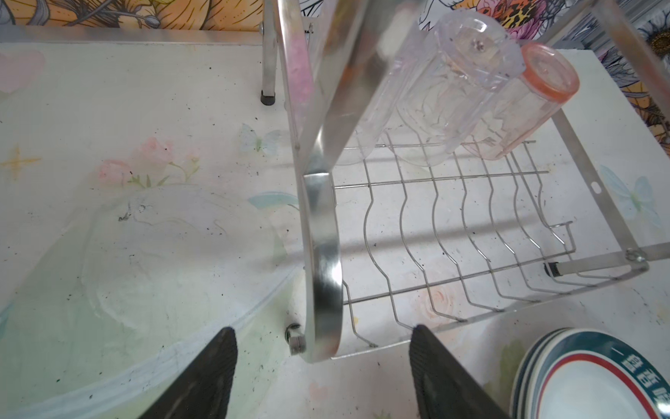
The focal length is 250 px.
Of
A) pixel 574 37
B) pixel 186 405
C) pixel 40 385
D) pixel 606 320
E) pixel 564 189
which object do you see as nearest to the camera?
pixel 186 405

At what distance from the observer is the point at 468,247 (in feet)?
0.962

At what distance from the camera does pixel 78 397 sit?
0.169 meters

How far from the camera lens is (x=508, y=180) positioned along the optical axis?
345mm

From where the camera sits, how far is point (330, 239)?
0.309 feet

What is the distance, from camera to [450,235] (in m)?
0.291

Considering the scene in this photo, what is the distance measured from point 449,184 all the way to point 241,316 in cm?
26.2

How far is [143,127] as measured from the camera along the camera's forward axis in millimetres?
234

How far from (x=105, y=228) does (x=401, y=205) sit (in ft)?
0.898

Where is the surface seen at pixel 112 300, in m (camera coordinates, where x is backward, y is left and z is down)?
(-0.189, 0.169, 0.064)

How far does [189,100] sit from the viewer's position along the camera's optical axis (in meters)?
0.256

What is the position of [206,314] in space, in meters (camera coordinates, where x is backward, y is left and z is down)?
(-0.204, 0.103, 0.078)

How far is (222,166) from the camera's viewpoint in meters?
0.244

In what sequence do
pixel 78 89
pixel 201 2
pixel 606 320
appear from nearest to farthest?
pixel 78 89 < pixel 201 2 < pixel 606 320

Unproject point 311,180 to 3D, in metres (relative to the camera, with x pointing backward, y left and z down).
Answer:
(-0.095, 0.009, -0.010)

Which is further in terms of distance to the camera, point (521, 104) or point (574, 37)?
point (574, 37)

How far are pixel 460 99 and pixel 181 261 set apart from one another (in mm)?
249

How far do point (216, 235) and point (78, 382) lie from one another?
4.87 inches

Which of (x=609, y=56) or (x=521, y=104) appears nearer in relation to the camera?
(x=521, y=104)

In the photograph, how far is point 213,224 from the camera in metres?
0.226

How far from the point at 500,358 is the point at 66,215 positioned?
40.4cm

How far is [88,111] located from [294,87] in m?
0.243
